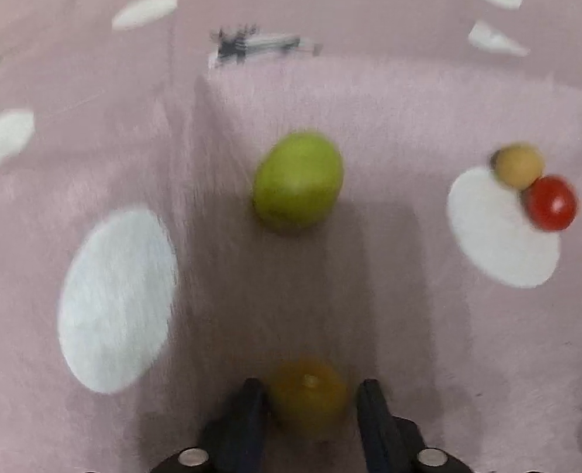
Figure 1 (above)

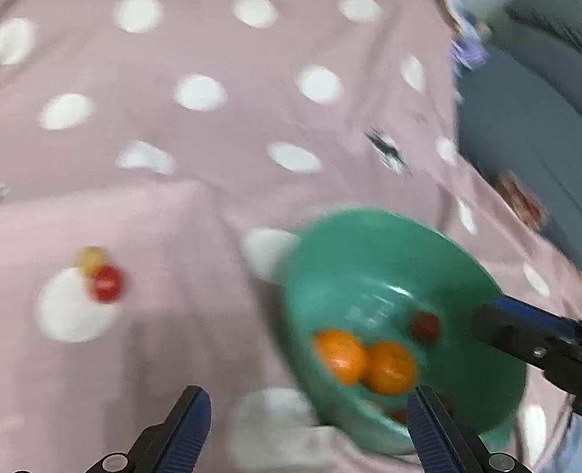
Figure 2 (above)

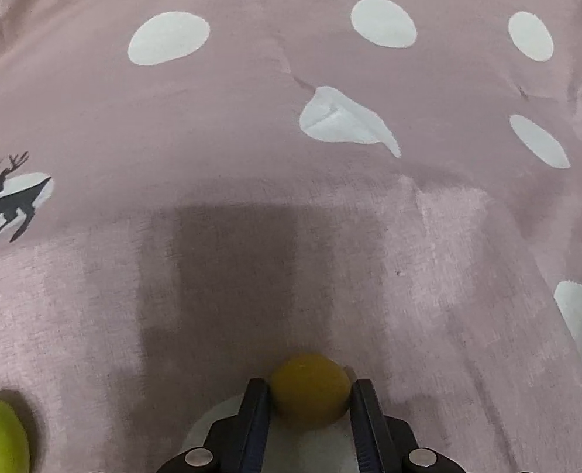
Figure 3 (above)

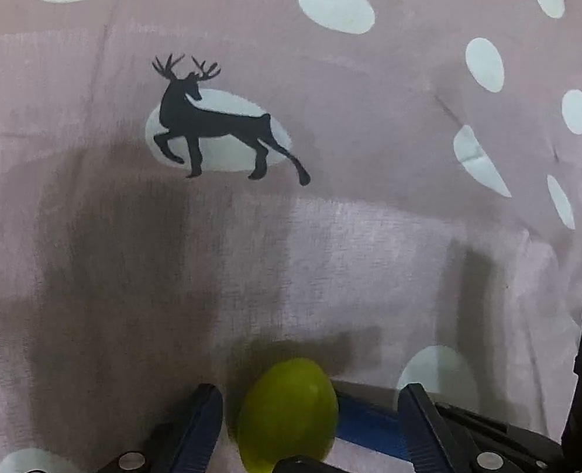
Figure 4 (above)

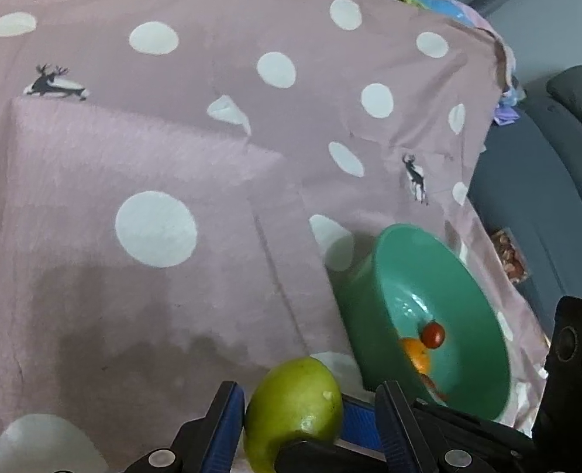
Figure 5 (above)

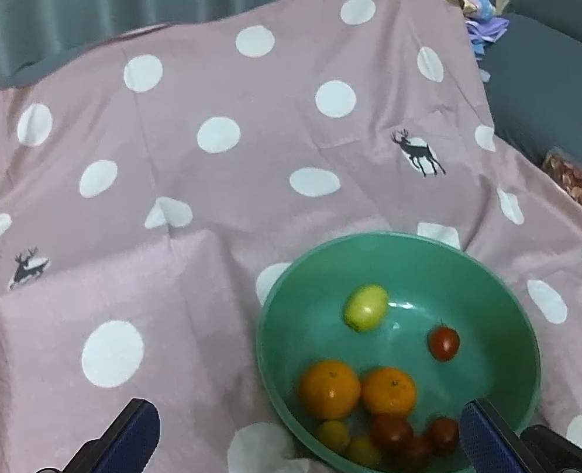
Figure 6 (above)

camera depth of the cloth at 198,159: 0.533 meters.
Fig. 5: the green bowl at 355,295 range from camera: 0.279 meters.
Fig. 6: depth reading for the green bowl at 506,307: 0.249 meters.
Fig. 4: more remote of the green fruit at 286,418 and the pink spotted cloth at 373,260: The pink spotted cloth.
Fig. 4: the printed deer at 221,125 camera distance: 0.166 meters.
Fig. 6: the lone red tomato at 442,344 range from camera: 0.282 meters.
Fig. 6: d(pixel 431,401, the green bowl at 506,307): 0.101 meters.
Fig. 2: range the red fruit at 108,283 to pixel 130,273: 0.033 meters.
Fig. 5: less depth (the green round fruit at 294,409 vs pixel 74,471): The green round fruit at 294,409.
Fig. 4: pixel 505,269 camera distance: 0.201 meters.
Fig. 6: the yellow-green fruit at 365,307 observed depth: 0.299 meters.
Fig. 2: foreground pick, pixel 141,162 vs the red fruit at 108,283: The red fruit at 108,283.
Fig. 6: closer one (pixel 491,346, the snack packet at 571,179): Pixel 491,346.
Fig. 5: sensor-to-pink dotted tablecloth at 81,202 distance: 0.242 meters.
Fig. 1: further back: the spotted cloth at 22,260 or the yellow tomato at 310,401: The spotted cloth.
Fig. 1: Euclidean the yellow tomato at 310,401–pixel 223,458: 0.037 meters.
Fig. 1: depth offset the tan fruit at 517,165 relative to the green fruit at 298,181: 0.023 meters.
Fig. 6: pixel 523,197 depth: 0.540 meters.
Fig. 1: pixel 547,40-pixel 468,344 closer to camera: Pixel 468,344.
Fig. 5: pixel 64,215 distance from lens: 0.228 meters.
